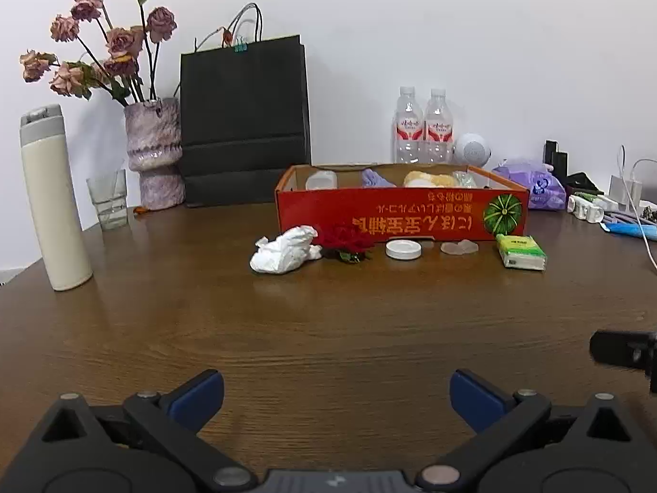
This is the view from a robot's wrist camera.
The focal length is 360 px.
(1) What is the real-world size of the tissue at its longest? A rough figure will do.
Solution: 3 in
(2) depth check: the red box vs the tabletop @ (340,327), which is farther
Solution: the red box
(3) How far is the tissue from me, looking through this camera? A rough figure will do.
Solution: 14 in
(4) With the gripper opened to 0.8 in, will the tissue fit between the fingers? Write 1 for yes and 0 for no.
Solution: 0
